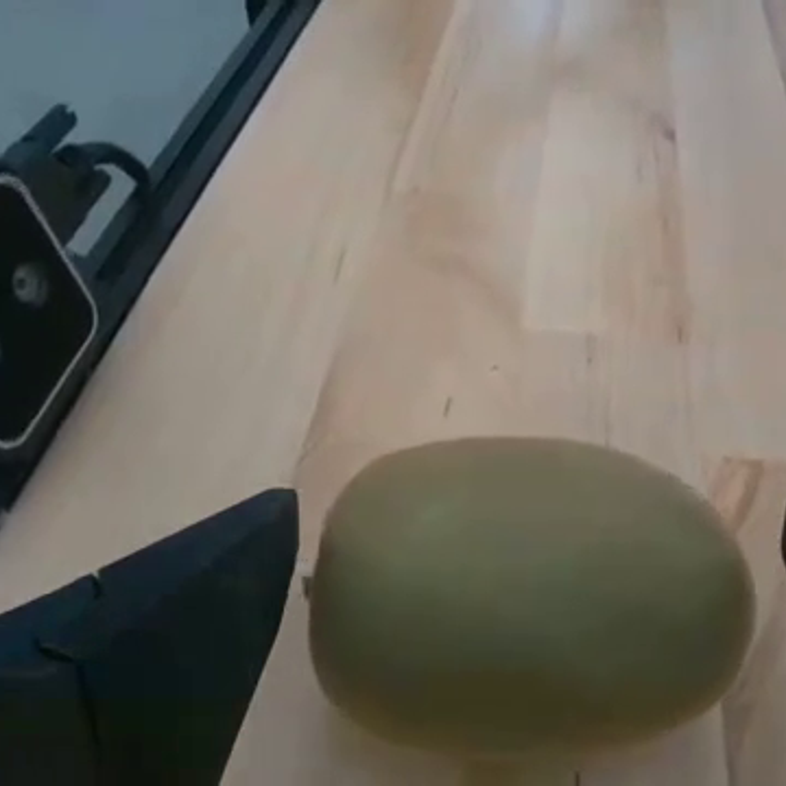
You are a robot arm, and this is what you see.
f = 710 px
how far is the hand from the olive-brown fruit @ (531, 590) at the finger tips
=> Roughly 0.015 metres.
